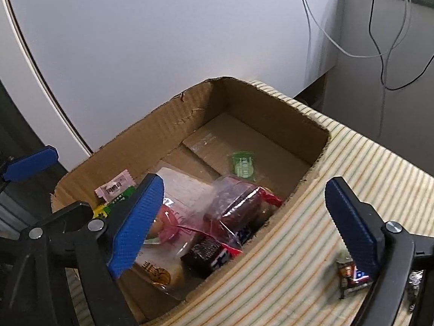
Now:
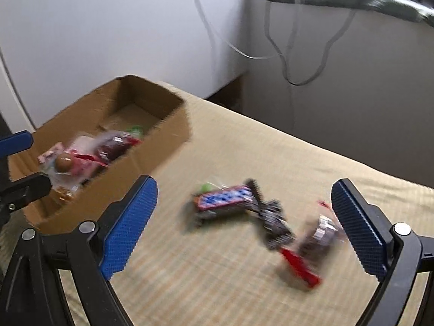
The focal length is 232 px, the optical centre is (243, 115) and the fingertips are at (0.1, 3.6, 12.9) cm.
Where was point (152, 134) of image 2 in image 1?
[297, 190]
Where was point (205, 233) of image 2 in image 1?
[349, 304]
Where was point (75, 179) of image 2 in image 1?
[168, 249]
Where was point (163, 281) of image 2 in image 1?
out of view
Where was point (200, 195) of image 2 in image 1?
[348, 264]
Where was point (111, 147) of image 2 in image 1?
[240, 215]
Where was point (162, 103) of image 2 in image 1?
[284, 123]
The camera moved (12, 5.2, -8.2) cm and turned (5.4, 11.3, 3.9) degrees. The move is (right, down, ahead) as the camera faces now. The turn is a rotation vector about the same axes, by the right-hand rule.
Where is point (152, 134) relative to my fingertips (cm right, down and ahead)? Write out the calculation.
Same point in image 1: (297, 190)
Lens distortion: too large to triangulate
Depth by eye ~ 25.4 cm
Right of the camera ~ -10.6 cm
Down from the camera ~ 2.1 cm
From the fingertips = (right, down, depth) - fingertips = (-10.6, 2.1, 25.4) - (0.1, 3.6, 12.9) = (-10.7, -1.5, 12.5) cm
Is that point where the fingertips would close? no
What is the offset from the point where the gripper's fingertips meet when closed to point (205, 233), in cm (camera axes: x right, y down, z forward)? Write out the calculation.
Same point in image 1: (349, 304)
Lens distortion: too large to triangulate
Depth by eye ~ 22.2 cm
Right of the camera ~ -4.0 cm
Down from the camera ~ 12.5 cm
From the fingertips = (right, down, depth) - fingertips = (-4.0, 12.5, 22.2) - (0.1, 3.6, 12.9) = (-4.1, 8.9, 9.3) cm
Is that point where the fingertips would close? no
